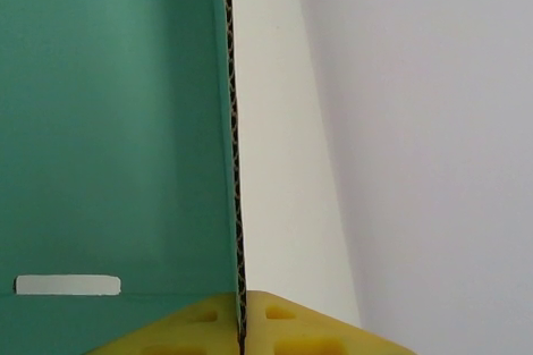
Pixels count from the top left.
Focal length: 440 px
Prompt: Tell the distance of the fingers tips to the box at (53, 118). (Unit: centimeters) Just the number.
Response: 8.2

